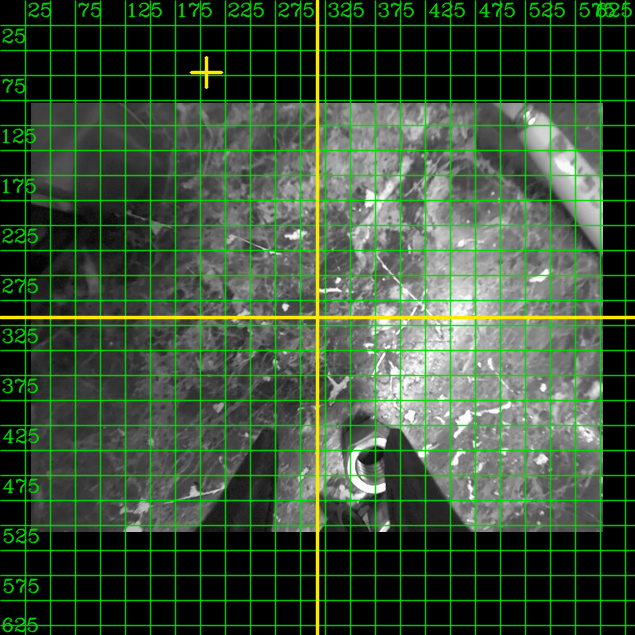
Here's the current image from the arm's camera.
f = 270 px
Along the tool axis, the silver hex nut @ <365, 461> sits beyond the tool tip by 15 mm.
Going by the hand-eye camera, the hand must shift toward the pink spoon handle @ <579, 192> up.
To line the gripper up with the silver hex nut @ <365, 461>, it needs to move 16 mm right.
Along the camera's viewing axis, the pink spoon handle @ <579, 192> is 108 mm out.
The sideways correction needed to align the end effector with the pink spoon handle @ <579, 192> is 102 mm right.
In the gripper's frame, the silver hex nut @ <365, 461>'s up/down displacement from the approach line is 30 mm down.
